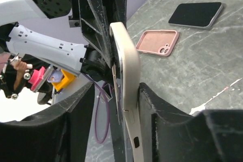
Query: Give me the depth of the case at (129,68).
Result: 119 mm
Query: Give the lateral move that would center the gripper on the case at (129,68).
Result: right by 10 mm
